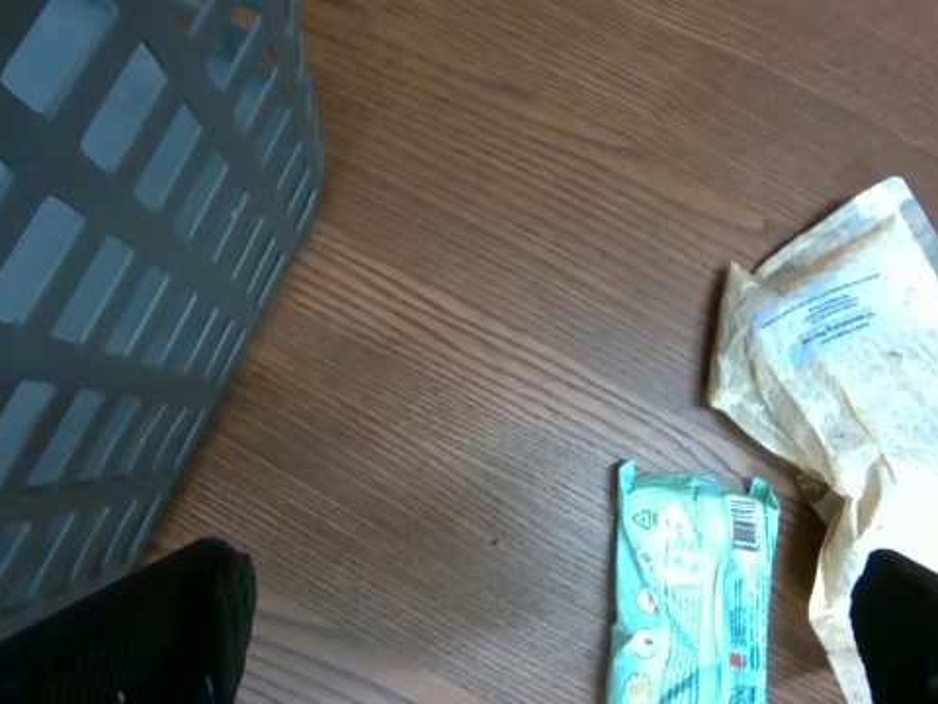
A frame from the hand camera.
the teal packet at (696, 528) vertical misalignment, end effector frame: Down 5.1 in
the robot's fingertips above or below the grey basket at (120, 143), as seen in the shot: Below
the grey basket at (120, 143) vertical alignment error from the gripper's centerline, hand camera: Up 2.1 in
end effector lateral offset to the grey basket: Left 3.7 in
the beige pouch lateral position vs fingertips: Right 5.9 in
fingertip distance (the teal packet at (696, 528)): 8.5 in
